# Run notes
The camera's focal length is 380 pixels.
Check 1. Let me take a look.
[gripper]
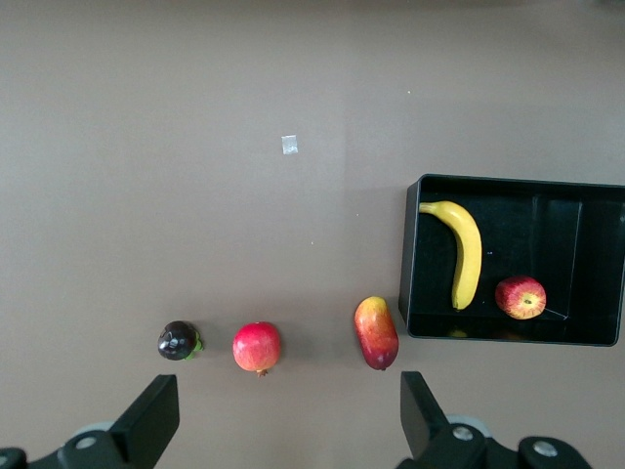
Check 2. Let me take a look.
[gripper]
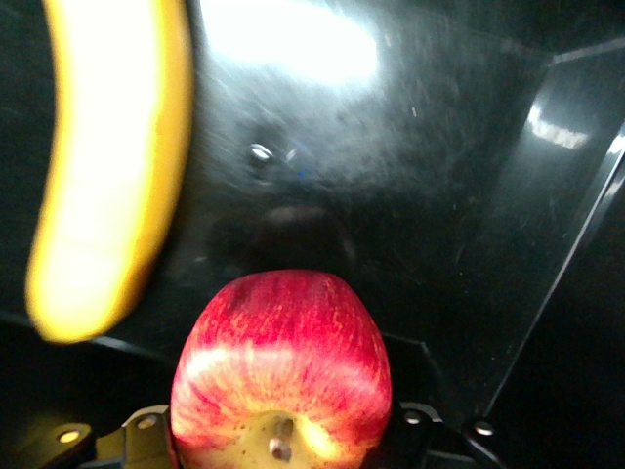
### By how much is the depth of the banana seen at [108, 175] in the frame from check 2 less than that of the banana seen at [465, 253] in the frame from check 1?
0.485 metres.

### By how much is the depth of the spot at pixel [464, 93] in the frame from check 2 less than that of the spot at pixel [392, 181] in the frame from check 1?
0.483 metres.

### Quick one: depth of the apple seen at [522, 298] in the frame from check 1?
Approximately 0.592 metres.

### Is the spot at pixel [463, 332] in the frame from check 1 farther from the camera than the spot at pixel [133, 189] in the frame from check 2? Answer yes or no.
Yes.

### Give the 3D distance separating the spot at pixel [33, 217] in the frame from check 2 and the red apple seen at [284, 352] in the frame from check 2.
Approximately 0.146 metres.

